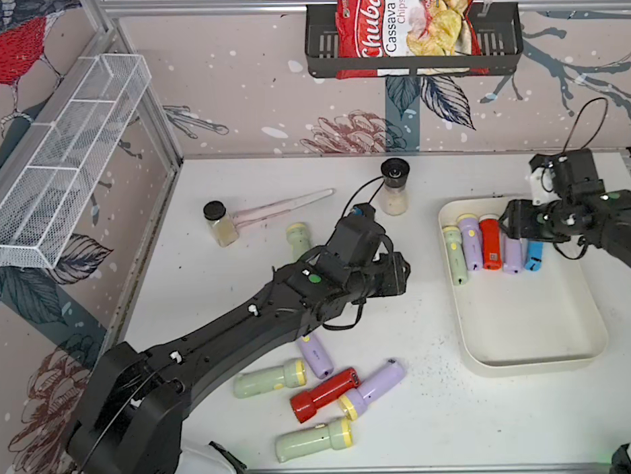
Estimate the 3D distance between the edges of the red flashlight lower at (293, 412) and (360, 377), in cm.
12.3
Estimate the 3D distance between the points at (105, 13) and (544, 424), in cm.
110.5
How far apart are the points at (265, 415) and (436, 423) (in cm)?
29.2
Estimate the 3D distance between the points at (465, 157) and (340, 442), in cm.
76.0
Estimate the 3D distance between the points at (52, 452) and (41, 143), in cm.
51.9
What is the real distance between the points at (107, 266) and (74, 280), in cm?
10.8
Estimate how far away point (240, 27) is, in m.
1.021
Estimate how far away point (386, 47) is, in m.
0.890
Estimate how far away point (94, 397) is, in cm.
44.0
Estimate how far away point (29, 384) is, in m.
0.780
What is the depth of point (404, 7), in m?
0.877
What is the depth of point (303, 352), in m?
0.889
